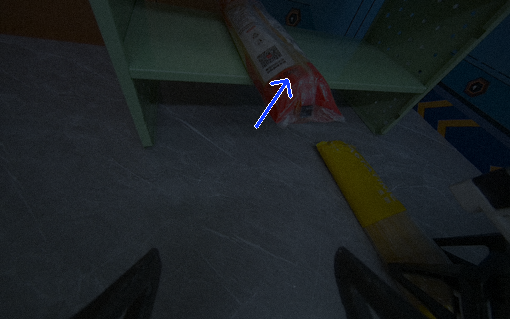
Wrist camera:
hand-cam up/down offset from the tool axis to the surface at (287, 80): 72 mm up
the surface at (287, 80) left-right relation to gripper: Right
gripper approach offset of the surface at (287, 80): 121 mm
